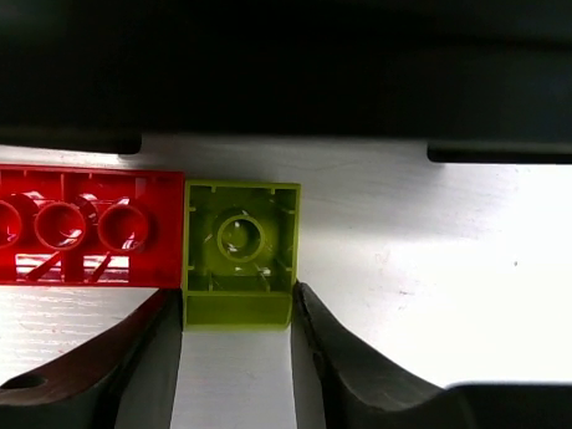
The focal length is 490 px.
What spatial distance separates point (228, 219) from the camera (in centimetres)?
13.4

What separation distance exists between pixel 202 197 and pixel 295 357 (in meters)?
0.05

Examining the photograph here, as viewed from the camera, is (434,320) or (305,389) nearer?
(305,389)

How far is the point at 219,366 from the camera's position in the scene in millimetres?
159

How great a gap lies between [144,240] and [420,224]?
9.2cm

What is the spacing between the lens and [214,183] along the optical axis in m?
0.13

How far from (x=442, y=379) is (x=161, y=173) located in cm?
12.3

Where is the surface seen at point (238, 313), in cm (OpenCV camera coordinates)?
(-1.4, 2.9, 13.8)

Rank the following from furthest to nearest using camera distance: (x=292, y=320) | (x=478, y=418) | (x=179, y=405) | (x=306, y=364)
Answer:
(x=179, y=405), (x=292, y=320), (x=306, y=364), (x=478, y=418)

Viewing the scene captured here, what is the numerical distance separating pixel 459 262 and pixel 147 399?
0.12m

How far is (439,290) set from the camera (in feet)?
0.56

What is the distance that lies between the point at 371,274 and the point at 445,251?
0.03 m

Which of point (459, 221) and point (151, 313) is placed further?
point (459, 221)

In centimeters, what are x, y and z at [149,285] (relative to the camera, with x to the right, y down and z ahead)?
(-3.8, 2.0, 13.5)

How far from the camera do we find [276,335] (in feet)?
0.53

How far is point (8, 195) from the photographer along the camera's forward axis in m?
0.12

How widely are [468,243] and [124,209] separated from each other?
11.5 cm

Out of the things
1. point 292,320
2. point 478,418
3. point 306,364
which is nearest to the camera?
point 478,418

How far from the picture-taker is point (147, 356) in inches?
3.68

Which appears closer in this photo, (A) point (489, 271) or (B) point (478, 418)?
(B) point (478, 418)

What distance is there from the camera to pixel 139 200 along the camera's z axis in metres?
0.14

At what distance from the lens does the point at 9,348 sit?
0.14m

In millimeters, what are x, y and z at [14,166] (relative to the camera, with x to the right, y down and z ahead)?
(-72, -13, 124)
